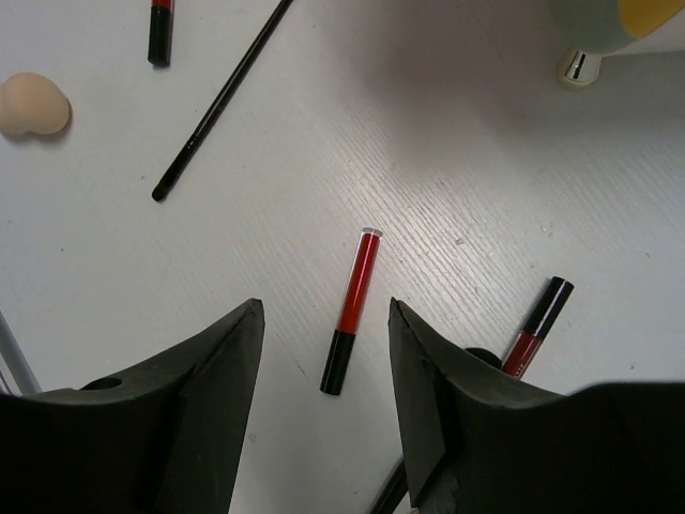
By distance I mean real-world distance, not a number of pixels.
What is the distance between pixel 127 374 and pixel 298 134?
22.8 centimetres

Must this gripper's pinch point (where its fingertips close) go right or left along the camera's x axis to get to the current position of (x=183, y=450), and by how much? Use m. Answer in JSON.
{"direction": "left", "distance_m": 0.023}

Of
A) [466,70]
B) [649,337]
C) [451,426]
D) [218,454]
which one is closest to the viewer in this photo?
[451,426]

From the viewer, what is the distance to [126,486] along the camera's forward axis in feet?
0.204

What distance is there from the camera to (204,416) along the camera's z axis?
89 mm

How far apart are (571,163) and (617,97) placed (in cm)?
5.3

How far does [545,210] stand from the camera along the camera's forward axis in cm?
26.3

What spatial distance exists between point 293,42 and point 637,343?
0.969 feet

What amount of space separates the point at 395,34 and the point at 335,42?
0.041 metres

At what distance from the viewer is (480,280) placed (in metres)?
0.262

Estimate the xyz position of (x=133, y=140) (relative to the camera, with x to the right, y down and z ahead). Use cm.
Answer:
(-14.8, -8.6, 29.3)

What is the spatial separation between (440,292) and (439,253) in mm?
25

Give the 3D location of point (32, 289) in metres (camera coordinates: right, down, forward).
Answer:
(-0.216, 0.018, 0.288)

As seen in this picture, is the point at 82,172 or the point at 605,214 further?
the point at 82,172

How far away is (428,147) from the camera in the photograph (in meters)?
0.274

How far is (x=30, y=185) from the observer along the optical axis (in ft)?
0.974

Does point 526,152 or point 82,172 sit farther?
point 82,172

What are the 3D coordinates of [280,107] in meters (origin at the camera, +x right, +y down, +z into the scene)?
(-0.042, -0.107, 0.286)

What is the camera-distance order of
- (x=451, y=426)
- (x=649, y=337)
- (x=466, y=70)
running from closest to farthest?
(x=451, y=426) < (x=649, y=337) < (x=466, y=70)

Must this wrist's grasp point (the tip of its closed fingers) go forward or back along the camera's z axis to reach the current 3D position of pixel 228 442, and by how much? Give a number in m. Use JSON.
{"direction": "back", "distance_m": 0.042}

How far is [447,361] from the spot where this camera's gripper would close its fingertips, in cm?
6.6

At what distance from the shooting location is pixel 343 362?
0.255 m

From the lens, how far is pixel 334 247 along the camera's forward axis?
0.892ft

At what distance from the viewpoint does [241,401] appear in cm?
12.0

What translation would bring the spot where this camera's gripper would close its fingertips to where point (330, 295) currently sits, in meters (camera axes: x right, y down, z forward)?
(-0.002, 0.004, 0.119)

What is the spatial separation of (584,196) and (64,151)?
0.356 metres

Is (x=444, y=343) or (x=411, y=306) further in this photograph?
(x=411, y=306)
